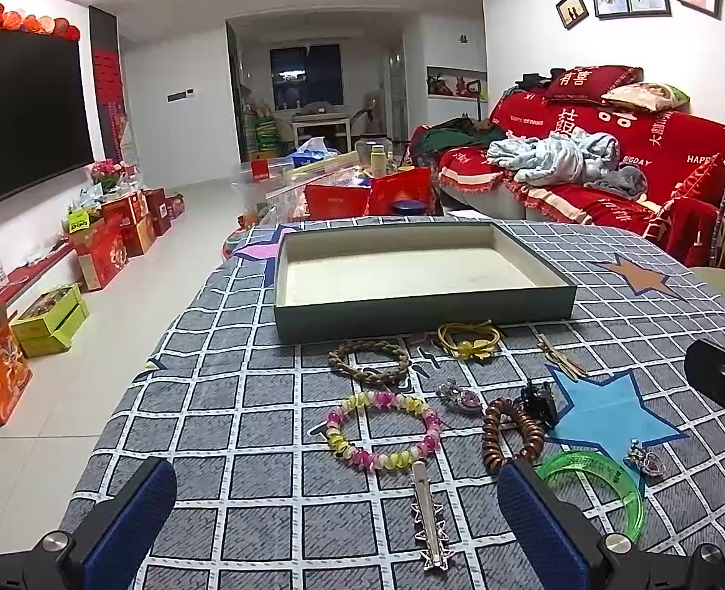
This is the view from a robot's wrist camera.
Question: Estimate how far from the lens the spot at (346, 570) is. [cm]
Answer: 14.9

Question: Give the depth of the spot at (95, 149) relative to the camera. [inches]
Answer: 99.4

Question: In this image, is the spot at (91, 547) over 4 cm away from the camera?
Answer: yes

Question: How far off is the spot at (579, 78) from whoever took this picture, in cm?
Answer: 181.3

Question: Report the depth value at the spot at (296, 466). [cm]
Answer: 20.8

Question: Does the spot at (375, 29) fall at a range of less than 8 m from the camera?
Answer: yes

